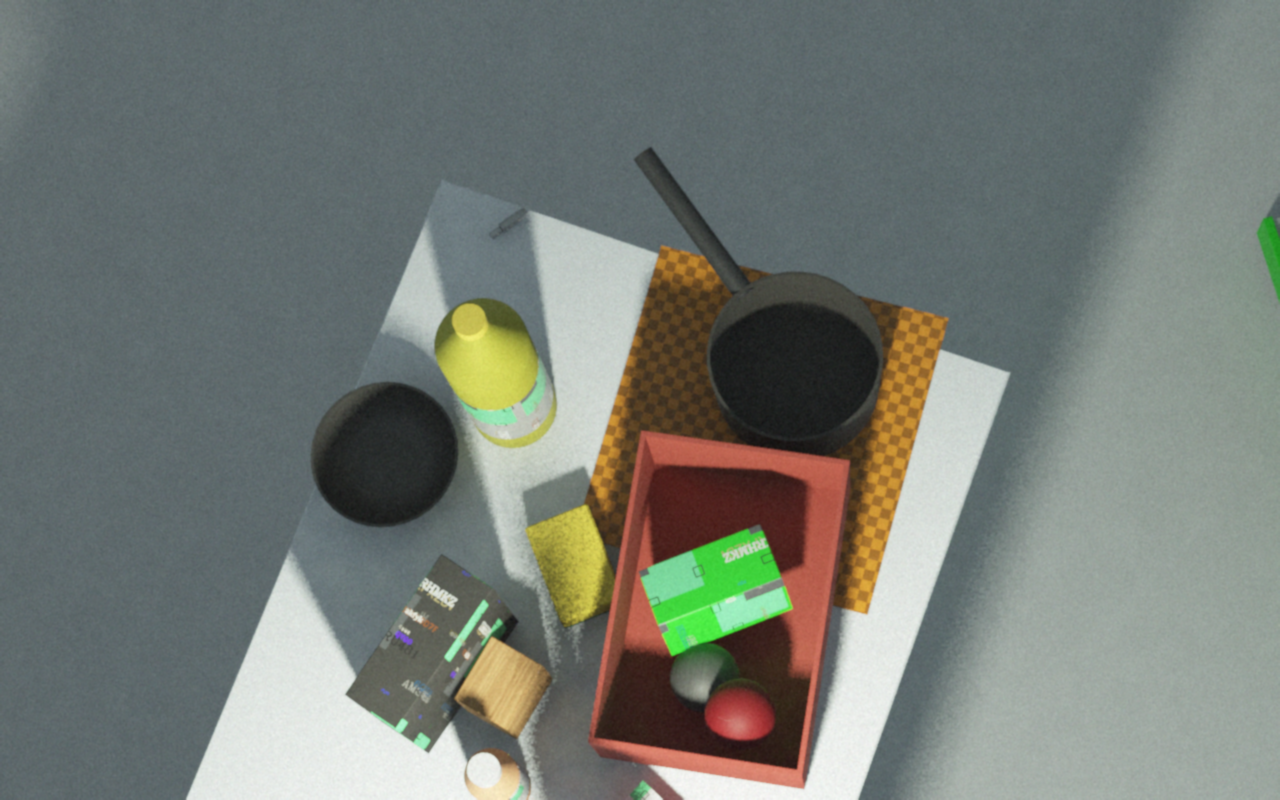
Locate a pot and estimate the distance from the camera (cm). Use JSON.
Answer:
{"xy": [782, 345], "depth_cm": 261.9}

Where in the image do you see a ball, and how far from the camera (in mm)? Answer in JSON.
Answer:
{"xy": [740, 714], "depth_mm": 2425}

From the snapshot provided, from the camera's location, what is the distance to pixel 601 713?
2453 millimetres

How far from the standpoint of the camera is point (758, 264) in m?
3.546

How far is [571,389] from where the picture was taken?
263.1 centimetres

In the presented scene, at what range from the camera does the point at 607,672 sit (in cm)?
245.4

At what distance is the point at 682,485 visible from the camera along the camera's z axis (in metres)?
2.592

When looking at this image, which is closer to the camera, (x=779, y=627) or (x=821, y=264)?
(x=779, y=627)

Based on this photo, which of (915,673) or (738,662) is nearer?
(738,662)

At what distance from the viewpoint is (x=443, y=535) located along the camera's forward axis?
260.5cm

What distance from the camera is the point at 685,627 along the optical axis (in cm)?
246.6

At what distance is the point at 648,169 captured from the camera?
100.53 inches

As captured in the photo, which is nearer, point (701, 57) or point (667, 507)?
point (667, 507)

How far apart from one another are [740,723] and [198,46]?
166.4cm

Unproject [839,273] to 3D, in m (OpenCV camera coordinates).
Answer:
(0.270, -0.171, 3.534)

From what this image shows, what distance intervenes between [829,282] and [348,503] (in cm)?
52.5

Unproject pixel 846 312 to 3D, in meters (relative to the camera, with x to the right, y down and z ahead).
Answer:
(0.205, -0.087, 2.597)

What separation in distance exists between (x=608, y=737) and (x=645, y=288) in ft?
1.499

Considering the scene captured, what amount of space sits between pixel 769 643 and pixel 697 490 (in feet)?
0.554
